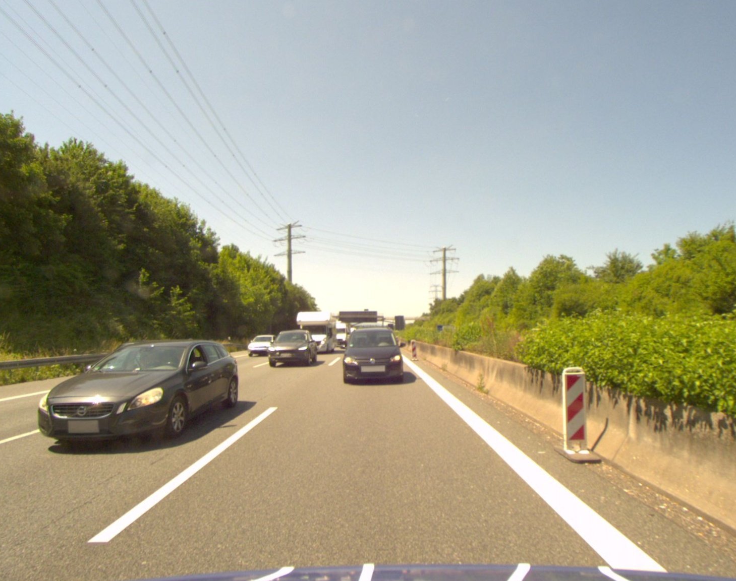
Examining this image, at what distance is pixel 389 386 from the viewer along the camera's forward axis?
13.3 m

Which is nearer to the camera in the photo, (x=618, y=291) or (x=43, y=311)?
(x=43, y=311)

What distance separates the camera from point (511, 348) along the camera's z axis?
996 cm

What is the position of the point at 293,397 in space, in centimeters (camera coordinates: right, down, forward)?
(-190, 275, 1141)

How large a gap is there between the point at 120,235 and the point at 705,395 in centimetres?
4477

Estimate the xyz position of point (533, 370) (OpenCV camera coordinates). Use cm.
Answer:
(274, 135, 750)

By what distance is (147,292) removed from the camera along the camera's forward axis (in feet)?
123

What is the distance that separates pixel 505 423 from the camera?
7.74m

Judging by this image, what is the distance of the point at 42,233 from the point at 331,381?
25.1 metres

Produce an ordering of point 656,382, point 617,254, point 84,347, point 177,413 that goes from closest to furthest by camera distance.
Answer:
point 656,382
point 177,413
point 84,347
point 617,254

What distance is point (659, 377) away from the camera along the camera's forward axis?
422 cm

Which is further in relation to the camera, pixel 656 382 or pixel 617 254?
pixel 617 254

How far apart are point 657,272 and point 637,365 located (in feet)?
161

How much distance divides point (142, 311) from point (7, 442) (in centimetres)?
3280

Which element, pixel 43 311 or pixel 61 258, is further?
pixel 61 258

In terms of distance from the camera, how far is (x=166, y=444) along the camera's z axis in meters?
6.41

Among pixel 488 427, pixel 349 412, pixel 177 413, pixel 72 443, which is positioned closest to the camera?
pixel 72 443

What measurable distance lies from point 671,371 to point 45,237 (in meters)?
39.6

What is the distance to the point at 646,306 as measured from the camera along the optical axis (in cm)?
4331

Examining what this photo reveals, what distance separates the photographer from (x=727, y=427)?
10.4ft

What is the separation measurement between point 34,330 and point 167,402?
74.9ft

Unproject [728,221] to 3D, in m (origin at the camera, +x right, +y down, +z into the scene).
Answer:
(35.78, -6.60, 46.34)

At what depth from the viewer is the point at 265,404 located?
10.5 m
